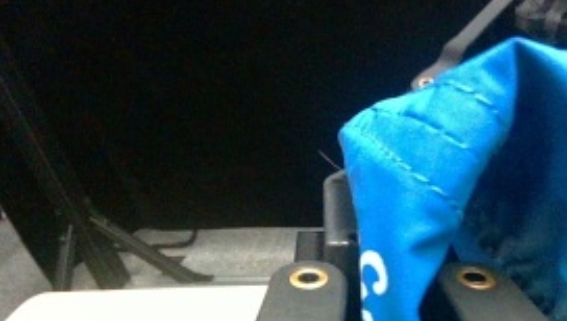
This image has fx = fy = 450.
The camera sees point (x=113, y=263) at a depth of 1.6 m.
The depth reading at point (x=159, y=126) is 1.4 m.
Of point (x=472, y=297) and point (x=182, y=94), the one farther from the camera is point (x=182, y=94).
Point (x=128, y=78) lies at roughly 1.4 m from the camera.
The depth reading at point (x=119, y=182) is 1.6 m.
